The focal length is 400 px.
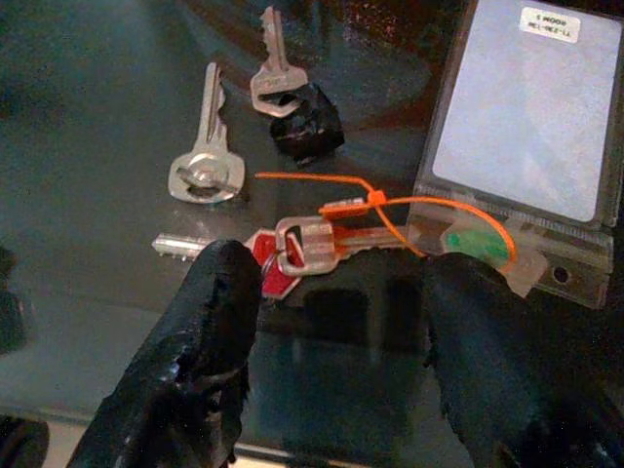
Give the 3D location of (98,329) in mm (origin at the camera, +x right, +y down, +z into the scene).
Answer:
(-70, 33, 129)

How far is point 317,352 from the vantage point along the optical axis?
13.1 centimetres

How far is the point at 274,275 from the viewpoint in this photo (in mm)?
133

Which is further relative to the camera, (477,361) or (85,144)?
(85,144)

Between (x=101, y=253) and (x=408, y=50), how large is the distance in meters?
0.138

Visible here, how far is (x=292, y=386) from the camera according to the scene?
12.8 centimetres

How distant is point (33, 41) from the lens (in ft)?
0.541

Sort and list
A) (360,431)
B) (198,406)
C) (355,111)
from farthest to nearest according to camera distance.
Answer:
(355,111) → (360,431) → (198,406)

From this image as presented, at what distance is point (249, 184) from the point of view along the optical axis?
14.4cm

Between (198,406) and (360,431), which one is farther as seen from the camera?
(360,431)

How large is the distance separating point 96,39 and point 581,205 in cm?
19.3

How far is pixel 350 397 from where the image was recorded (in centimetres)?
12.6

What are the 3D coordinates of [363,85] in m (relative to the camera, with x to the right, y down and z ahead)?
(0.020, -0.057, 0.155)

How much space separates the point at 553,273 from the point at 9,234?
0.604 ft

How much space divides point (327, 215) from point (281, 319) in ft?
0.125

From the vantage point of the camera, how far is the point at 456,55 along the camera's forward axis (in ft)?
0.448

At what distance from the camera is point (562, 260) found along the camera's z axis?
12.4 centimetres
